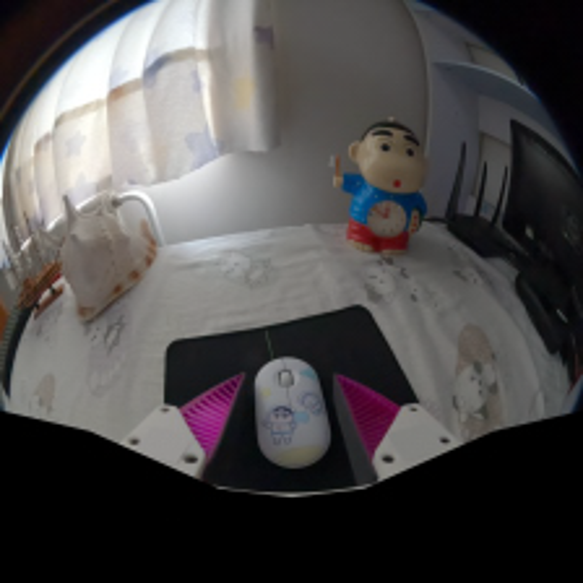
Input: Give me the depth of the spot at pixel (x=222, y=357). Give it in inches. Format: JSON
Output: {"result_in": 8.9}
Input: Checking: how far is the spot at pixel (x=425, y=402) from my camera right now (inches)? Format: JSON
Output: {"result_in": 7.2}
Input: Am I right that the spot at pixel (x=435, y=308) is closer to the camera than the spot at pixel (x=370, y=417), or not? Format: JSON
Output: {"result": false}
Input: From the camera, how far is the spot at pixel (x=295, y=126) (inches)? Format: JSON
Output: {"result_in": 18.2}
